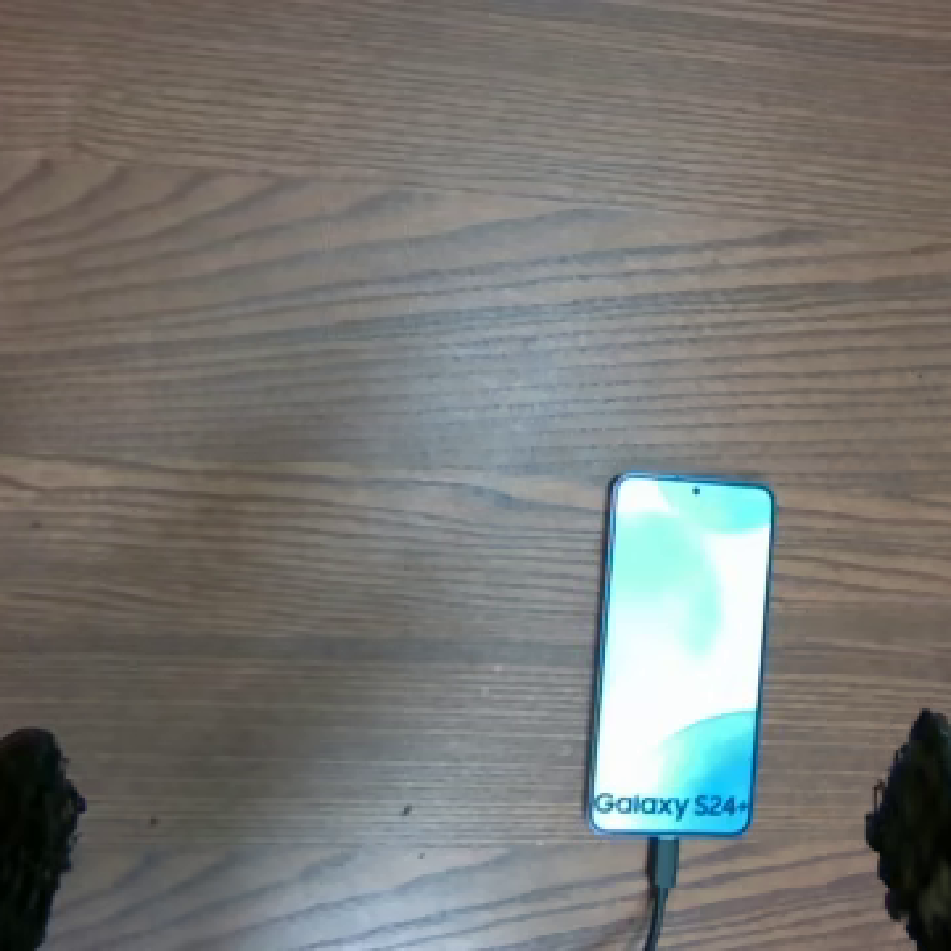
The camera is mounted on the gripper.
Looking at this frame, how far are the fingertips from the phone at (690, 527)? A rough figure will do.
12 inches from the fingertips.
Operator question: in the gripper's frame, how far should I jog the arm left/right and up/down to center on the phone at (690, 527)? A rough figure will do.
The gripper should go 3 inches to the right and 4 inches down.
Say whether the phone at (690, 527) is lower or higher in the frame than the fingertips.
The phone at (690, 527) is higher in the frame.
